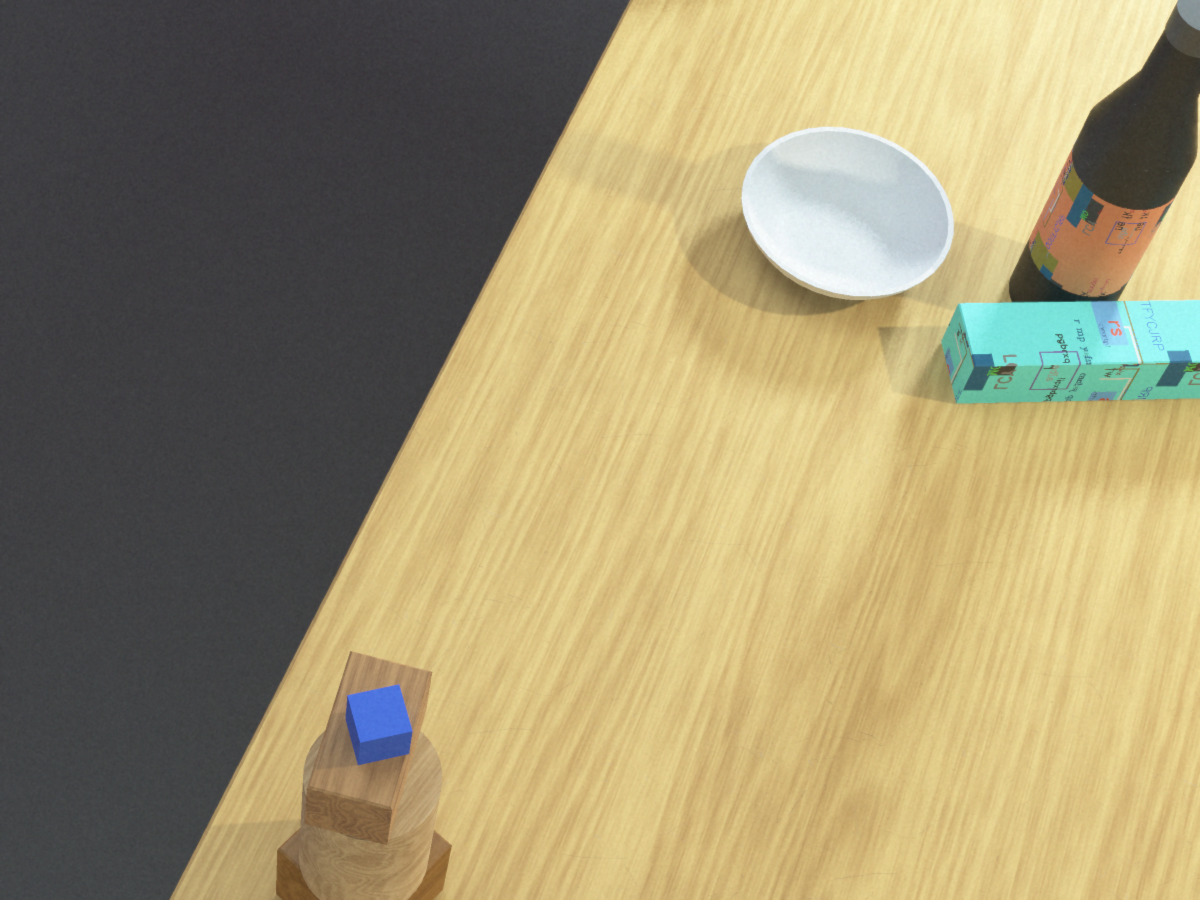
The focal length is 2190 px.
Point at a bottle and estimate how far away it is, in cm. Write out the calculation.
Pixel: (1118, 177)
Opposite edges: (1077, 137), (1180, 187)
Apparent size = sqrt((1180 - 1077)**2 + (187 - 137)**2) = 114 px
Real size ~ 5.9 cm
Distance from the camera = focal length * real size / apparent size = 2190 * 5.9 / 114 = 113.3 cm
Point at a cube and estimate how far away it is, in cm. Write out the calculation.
Pixel: (378, 724)
Opposite edges: (371, 690), (386, 758)
Apparent size = sqrt((386 - 371)**2 + (758 - 690)**2) = 70 px
Real size ~ 2.7 cm
Distance from the camera = focal length * real size / apparent size = 2190 * 2.7 / 70 = 84.5 cm
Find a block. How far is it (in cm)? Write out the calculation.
Pixel: (372, 784)
Opposite edges: (342, 833), (391, 661)
Apparent size = sqrt((391 - 342)**2 + (833 - 661)**2) = 179 px
Real size ~ 7.0 cm
Distance from the camera = focal length * real size / apparent size = 2190 * 7.0 / 179 = 85.6 cm
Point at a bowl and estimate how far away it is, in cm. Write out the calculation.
Pixel: (847, 213)
Opposite edges: (744, 179), (949, 248)
Apparent size = sqrt((949 - 744)**2 + (248 - 179)**2) = 216 px
Real size ~ 12.1 cm
Distance from the camera = focal length * real size / apparent size = 2190 * 12.1 / 216 = 122.7 cm
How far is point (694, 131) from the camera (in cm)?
128.5
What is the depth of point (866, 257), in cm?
124.5
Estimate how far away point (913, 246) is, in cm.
124.6
